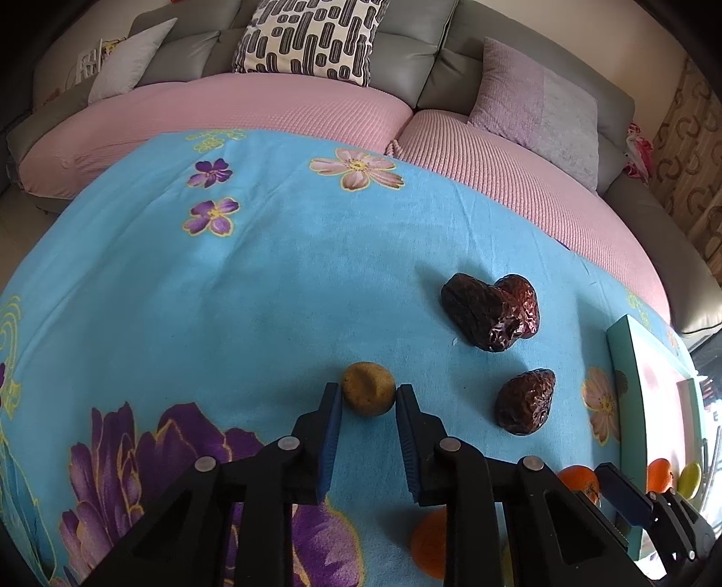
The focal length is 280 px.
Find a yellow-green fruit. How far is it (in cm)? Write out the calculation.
Location: (369, 386)
Edges: (368, 362), (368, 416)
Size in the image = 416 - 362 = 54 px
True size ~ 2.4 cm
Depth = focal length * true size / size in the image = 280 * 2.4 / 54 = 12.4 cm
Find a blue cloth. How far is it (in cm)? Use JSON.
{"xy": [219, 337], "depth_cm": 12.4}
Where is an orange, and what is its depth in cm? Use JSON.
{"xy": [429, 534], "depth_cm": 8.2}
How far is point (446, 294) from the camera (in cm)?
16.5
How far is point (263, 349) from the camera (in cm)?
12.8
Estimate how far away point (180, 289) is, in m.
0.131
